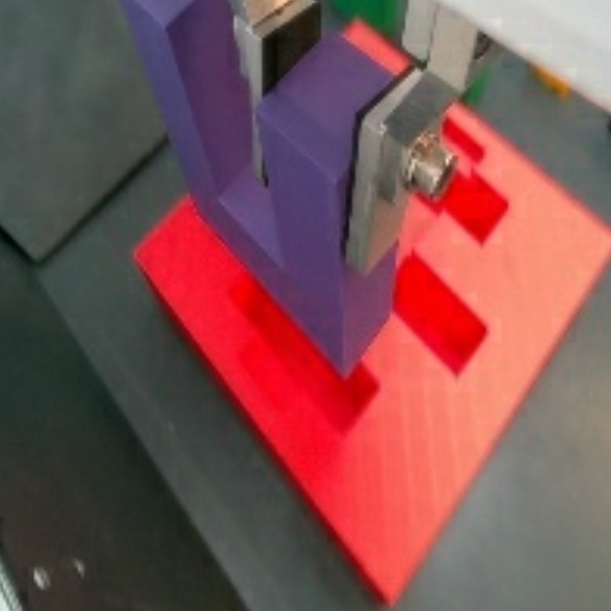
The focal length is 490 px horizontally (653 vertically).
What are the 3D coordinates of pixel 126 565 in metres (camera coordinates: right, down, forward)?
(-0.089, 0.097, 0.241)

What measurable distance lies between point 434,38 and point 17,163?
0.369m

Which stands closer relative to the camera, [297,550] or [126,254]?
[297,550]

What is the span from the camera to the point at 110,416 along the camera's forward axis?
0.332 m

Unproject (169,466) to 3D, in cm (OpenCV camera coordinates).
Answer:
(-9.4, 8.3, 33.6)

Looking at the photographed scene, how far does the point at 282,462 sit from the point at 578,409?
20.8cm

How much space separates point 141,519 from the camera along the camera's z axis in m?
0.280

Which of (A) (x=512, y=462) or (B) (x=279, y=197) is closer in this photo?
(B) (x=279, y=197)

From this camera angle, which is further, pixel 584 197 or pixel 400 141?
pixel 584 197

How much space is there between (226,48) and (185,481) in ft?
0.758

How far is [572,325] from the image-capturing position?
1.180 feet

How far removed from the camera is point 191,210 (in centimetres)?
34.2

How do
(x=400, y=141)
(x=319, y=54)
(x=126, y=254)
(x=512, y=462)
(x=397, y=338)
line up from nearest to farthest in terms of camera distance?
(x=400, y=141), (x=319, y=54), (x=397, y=338), (x=512, y=462), (x=126, y=254)

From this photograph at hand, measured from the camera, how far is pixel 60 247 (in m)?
0.401

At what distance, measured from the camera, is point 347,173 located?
4.98 inches

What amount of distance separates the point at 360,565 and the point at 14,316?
250 millimetres

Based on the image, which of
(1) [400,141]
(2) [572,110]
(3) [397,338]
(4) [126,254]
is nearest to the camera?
(1) [400,141]

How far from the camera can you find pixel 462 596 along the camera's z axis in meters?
0.303

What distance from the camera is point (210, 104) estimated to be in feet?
0.596

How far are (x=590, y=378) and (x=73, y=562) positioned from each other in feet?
1.097

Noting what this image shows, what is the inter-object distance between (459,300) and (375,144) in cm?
21.8

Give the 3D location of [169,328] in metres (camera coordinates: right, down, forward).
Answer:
(-0.104, 0.013, 0.371)

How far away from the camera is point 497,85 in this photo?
1.442 feet
